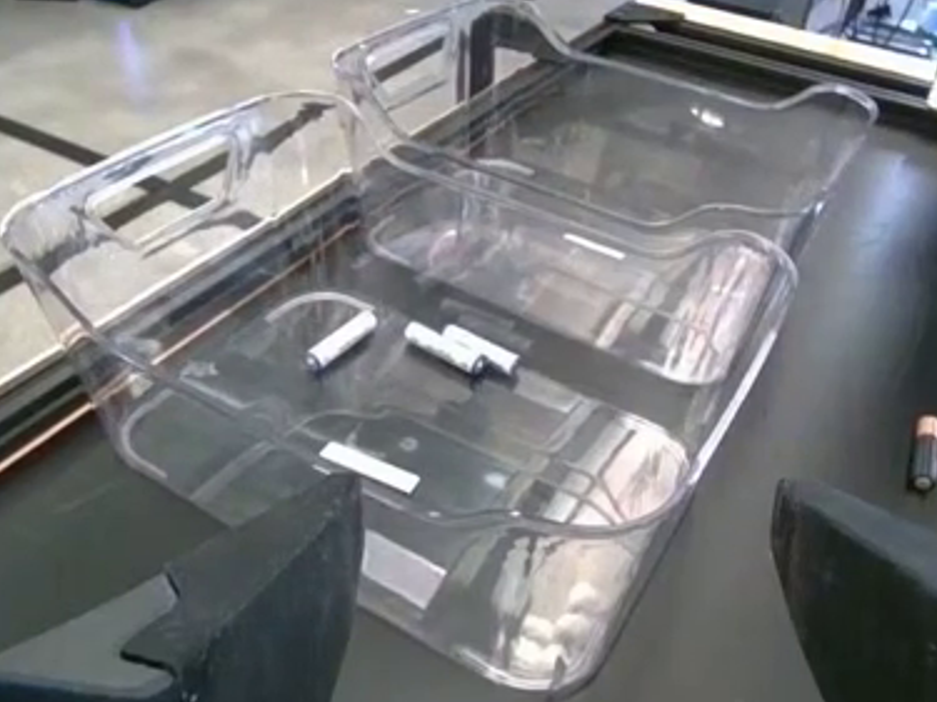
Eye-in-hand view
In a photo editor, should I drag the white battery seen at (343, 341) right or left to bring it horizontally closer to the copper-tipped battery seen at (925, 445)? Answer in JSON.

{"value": "right"}

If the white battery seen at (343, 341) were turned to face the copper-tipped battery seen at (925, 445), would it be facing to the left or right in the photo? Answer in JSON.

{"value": "right"}

